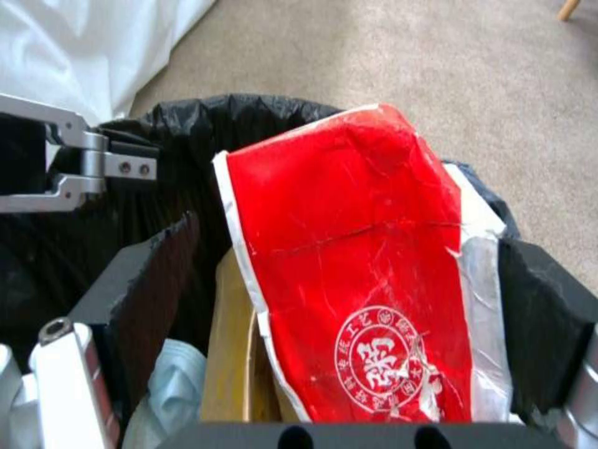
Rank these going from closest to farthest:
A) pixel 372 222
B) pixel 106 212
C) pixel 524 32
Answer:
pixel 372 222 → pixel 106 212 → pixel 524 32

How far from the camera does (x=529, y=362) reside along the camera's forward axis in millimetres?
84

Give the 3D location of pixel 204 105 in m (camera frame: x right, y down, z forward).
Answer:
(-0.063, -0.058, 0.197)

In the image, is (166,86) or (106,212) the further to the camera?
(166,86)

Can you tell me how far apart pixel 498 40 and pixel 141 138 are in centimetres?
123.9

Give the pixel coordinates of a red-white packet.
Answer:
(362, 262)

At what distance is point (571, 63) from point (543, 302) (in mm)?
1318

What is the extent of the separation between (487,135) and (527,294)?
833mm

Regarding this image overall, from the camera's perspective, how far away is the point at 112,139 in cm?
16.5

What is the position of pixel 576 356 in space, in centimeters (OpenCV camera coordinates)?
(6.5, 2.3, 7.1)

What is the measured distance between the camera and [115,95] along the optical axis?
614 millimetres

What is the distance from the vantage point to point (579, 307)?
72mm

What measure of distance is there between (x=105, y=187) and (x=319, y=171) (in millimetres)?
121

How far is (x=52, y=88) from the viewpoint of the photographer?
434 millimetres

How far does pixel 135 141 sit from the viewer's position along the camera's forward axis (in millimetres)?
178

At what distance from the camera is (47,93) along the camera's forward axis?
0.428 m

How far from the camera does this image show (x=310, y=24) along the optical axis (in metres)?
0.963

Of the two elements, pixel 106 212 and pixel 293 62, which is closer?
pixel 106 212
